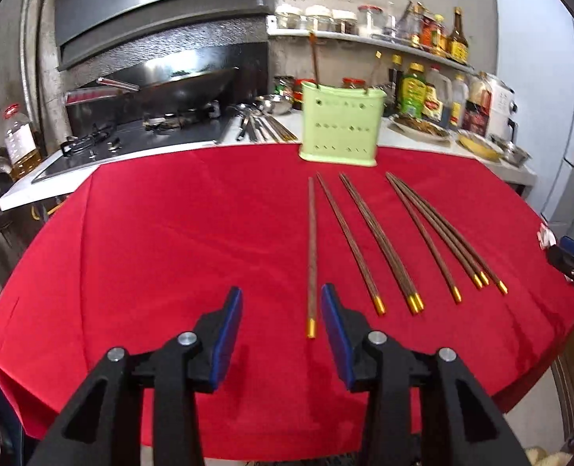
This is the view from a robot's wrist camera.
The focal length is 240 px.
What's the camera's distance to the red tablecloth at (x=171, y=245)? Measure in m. 0.248 m.
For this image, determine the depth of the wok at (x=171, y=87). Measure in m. 0.444 m.
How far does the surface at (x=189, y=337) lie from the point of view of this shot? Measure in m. 0.074 m.
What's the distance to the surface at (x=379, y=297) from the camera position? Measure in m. 0.195 m.
